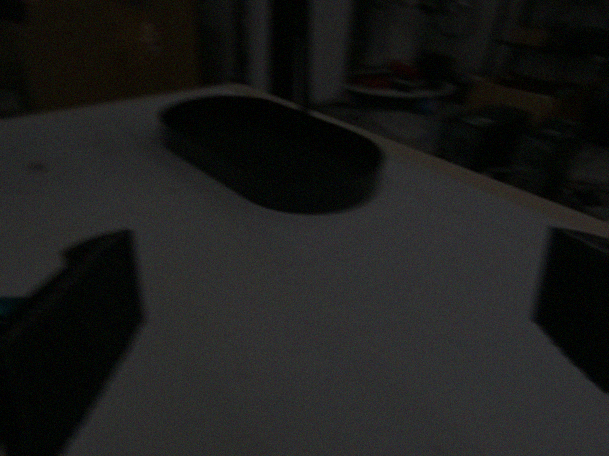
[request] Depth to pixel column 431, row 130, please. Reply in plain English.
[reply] Pixel column 431, row 130 sits about 256.6 centimeters away.
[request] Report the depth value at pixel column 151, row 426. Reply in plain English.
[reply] Around 19.3 centimeters.
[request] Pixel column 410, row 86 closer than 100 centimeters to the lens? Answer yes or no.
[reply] No.
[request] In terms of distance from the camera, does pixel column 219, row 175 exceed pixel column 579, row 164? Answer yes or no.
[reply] No.
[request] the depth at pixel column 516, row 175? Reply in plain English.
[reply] Approximately 164.6 centimeters.
